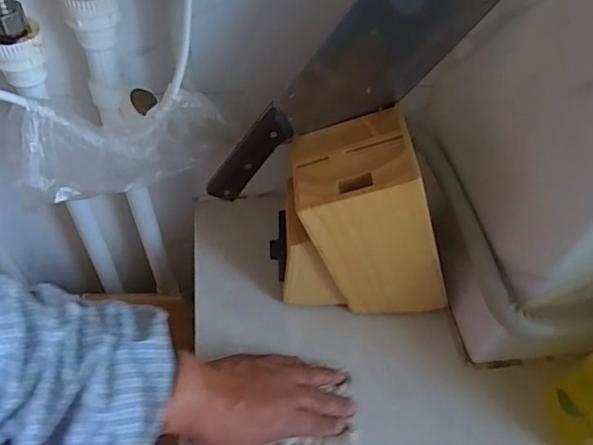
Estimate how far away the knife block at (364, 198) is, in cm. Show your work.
Opposite edges: (377, 111), (377, 313)
Physical span: about 19.3 cm
Apparent span = 313 - 111 = 202 px
Focal length: about 490 px
Depth = focal length * physical span / apparent span = 490 * 19.3 / 202 = 46.8 cm
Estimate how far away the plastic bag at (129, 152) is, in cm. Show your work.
Opposite edges: (8, 142), (230, 139)
Physical span: about 19.3 cm
Apparent span = sqrt((230 - 8)^2 + (142 - 139)^2) = 222 px
Depth = focal length * physical span / apparent span = 490 * 19.3 / 222 = 42.6 cm
